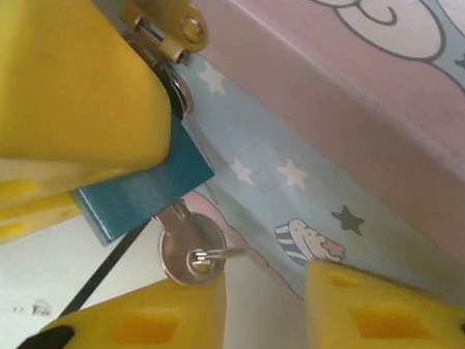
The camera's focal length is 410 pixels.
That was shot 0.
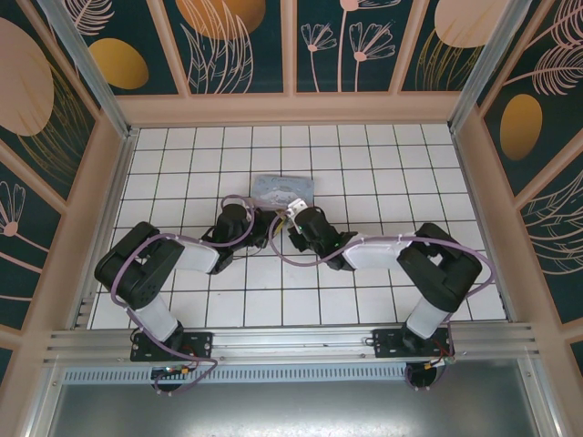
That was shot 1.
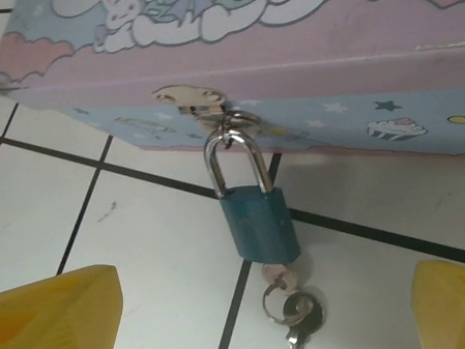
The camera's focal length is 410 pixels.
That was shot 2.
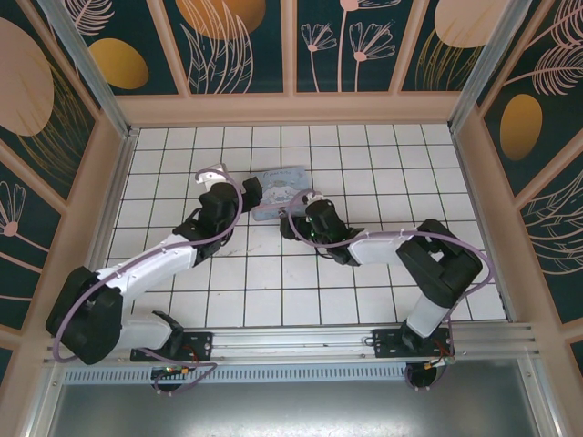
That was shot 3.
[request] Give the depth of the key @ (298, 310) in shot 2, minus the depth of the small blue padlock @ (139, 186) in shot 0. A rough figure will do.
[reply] 65 mm
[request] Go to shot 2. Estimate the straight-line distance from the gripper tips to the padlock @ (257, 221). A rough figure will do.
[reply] ~42 mm
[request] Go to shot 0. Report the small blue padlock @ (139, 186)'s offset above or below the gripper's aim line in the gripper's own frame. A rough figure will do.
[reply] up by 30 mm
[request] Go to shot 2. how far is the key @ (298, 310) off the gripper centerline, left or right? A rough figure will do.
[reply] right by 12 mm
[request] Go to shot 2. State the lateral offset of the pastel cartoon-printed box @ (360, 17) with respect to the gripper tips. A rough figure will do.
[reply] right by 19 mm
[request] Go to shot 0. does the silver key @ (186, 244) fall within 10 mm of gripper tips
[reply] no
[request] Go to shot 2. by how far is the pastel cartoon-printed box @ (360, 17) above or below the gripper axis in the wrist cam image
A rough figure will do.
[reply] up by 57 mm
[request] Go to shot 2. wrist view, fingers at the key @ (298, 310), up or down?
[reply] down
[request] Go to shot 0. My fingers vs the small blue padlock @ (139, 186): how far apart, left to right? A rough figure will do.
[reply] left by 24 mm
